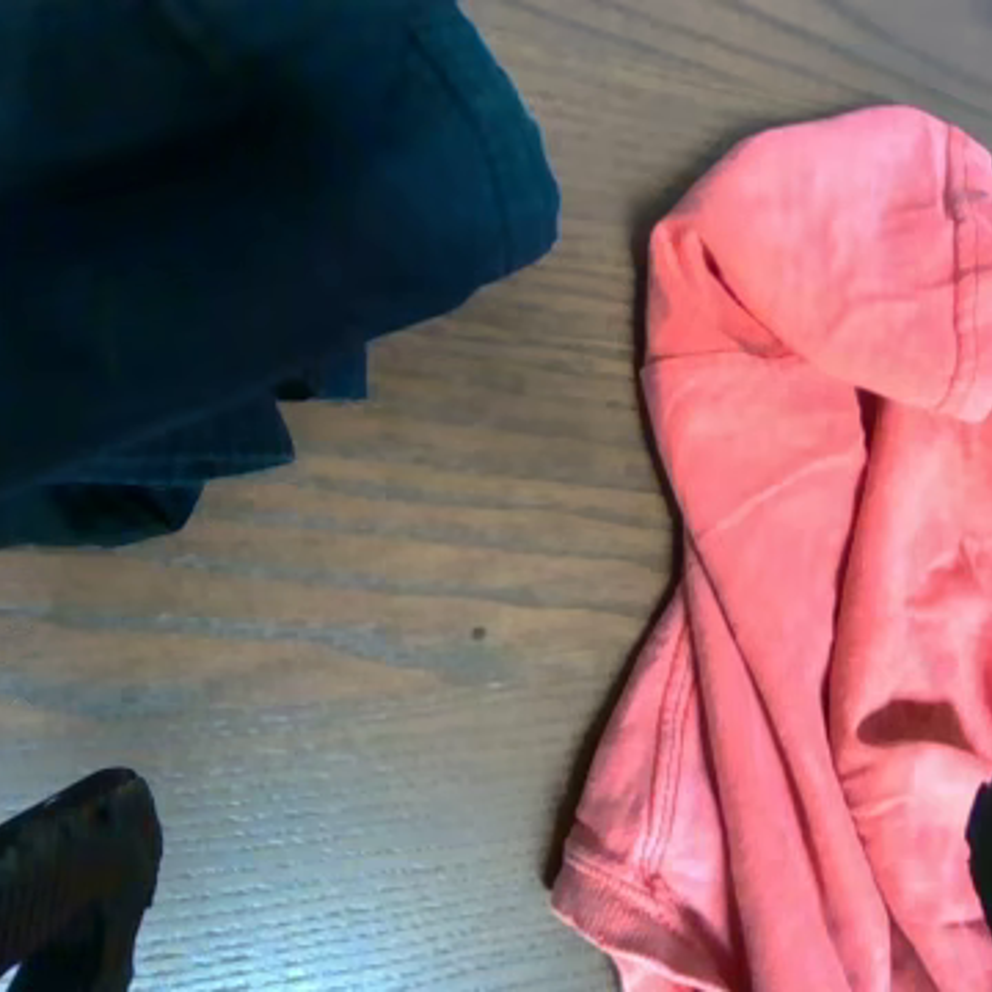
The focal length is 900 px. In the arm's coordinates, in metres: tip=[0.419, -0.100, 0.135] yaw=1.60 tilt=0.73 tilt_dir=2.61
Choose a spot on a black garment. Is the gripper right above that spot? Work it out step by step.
Black garment: at (70, 219)
Spot straight below the gripper: (319, 703)
Gap right in the image ≈ -0.055 m
Gap up in the image ≈ 0.074 m
Image right, in the arm's axes = (cos(yaw), sin(yaw)) = (cos(1.60), sin(1.60)) = (-0.029, 1.000)
Image up, in the arm's axes = (-sin(yaw), cos(yaw)) = (-1.000, -0.029)
Move = gap right · image right + gap up · image up = -0.055 · (-0.029, 1.000) + 0.074 · (-1.000, -0.029) = (-0.072, -0.057) m
New position = tip + move = (0.419, -0.100) + (-0.072, -0.057) = (0.347, -0.157) m
Distance to move = √((-0.072)² + (-0.057)²) = 0.092 m
Lined up (within 0.02 m)? 0.092 ≥ 0.02, so no
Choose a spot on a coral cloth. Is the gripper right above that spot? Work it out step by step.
Coral cloth: at (877, 659)
Spot straight below the gripper: (319, 703)
Gap right in the image ≈ 0.150 m
Gap up in the image ≈ 0.011 m
Image right, in the arm's axes = (cos(yaw), sin(yaw)) = (cos(1.60), sin(1.60)) = (-0.029, 1.000)
Image up, in the arm's axes = (-sin(yaw), cos(yaw)) = (-1.000, -0.029)
Move = gap right · image right + gap up · image up = 0.150 · (-0.029, 1.000) + 0.011 · (-1.000, -0.029) = (-0.015, 0.150) m
New position = tip + move = (0.419, -0.100) + (-0.015, 0.150) = (0.404, 0.050) m
Distance to move = √((-0.015)² + 0.150²) = 0.151 m
Lined up (within 0.02 m)? 0.151 ≥ 0.02, so no
